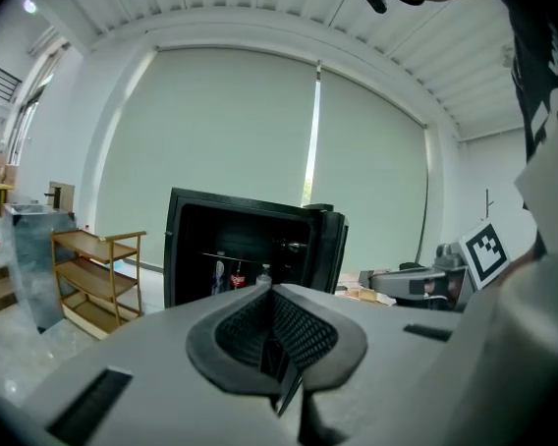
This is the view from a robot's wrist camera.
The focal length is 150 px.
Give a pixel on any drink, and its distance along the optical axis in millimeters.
239,277, 565 mm
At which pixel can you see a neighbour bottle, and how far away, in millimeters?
218,273, 574 mm
